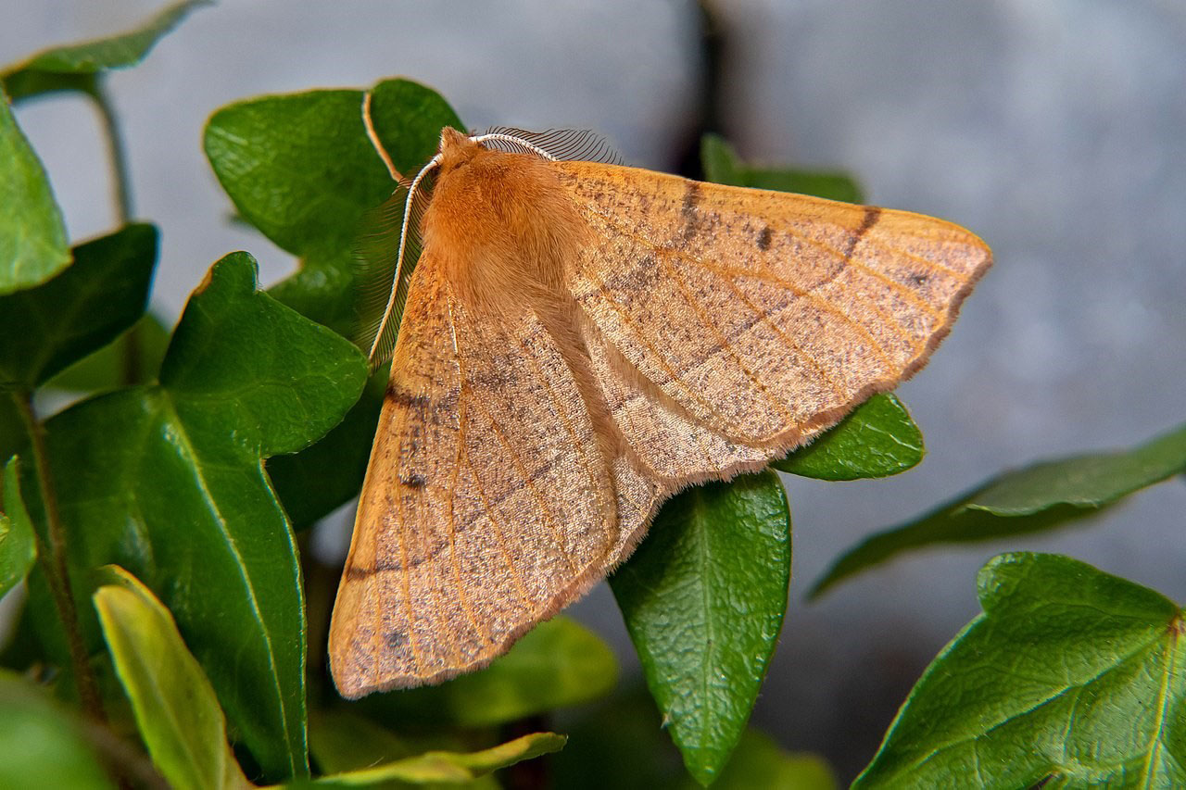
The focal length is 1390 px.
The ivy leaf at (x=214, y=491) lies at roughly 7 centimeters from the camera.
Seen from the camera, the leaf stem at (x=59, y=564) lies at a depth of 7 centimeters.
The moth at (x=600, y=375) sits 7 centimeters from the camera.
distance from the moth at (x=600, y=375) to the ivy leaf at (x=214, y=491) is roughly 2 centimeters
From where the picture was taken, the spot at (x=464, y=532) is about 7 centimeters away.
